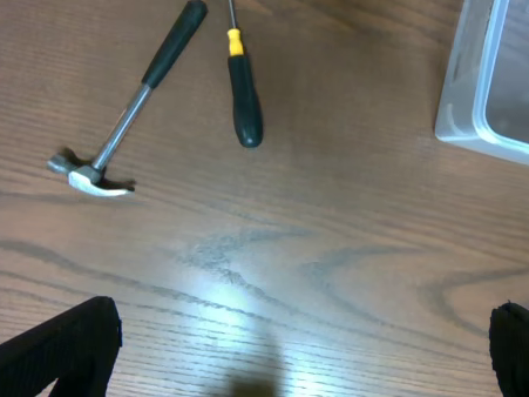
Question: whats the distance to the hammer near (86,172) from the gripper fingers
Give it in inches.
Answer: approx. 11 inches

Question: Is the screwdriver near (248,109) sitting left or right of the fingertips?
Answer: left

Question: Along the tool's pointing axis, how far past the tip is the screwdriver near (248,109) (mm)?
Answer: approx. 241 millimetres

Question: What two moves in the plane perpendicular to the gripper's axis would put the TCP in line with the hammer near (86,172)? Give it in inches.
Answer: 7 inches left, then 2 inches down

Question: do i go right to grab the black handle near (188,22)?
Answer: no

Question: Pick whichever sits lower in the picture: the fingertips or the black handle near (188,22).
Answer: the fingertips

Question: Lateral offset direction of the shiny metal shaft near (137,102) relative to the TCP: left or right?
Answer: left

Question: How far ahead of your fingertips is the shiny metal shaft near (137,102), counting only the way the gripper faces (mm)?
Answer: approx. 246 millimetres

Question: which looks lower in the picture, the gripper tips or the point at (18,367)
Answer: the point at (18,367)

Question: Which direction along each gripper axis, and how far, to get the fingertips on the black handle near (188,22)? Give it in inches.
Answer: 4 inches left, then 2 inches up, then 11 inches forward

